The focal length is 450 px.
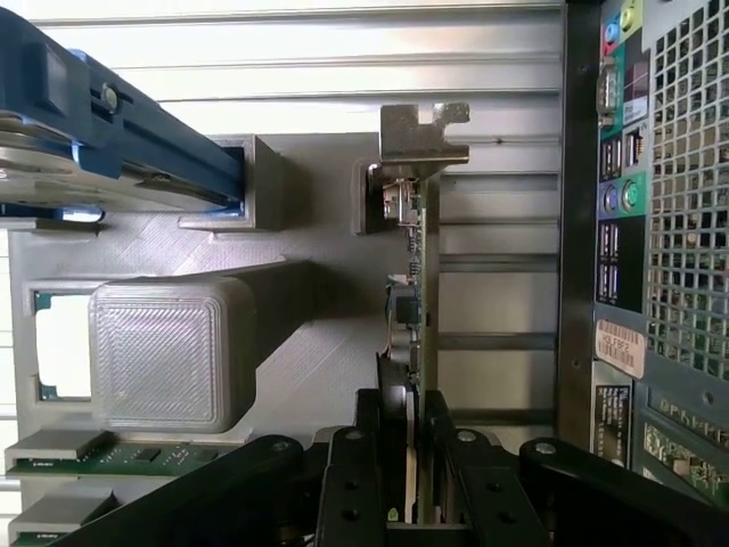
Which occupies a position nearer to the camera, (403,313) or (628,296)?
(403,313)

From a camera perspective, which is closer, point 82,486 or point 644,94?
point 644,94

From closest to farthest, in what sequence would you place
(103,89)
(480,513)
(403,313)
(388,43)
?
(480,513)
(103,89)
(403,313)
(388,43)

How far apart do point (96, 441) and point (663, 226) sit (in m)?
0.265

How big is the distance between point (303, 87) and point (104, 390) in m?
0.183

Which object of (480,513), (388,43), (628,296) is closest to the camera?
(480,513)

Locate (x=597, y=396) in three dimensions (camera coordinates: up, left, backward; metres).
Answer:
(-0.055, -0.109, -0.207)

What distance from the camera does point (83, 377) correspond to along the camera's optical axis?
8.48 inches

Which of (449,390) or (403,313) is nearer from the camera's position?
(403,313)

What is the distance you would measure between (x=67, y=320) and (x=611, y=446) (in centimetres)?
26.5

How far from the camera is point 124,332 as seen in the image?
0.268 feet

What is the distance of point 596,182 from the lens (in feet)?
0.654

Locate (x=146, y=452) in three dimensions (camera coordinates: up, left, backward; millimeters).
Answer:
(-86, 107, -219)

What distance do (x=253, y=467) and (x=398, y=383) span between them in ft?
0.204

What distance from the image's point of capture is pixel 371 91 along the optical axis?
22.1 cm

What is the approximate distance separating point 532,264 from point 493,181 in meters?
0.046

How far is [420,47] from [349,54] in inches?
1.40

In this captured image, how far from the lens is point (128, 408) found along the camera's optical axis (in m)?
0.084

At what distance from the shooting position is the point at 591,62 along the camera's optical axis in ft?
0.641

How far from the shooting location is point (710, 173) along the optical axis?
13.1 centimetres

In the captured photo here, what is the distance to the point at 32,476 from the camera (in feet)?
0.679

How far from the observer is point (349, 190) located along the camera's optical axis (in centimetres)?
21.9

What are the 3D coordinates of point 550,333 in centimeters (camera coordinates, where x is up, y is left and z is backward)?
(-2.7, -9.3, -22.3)
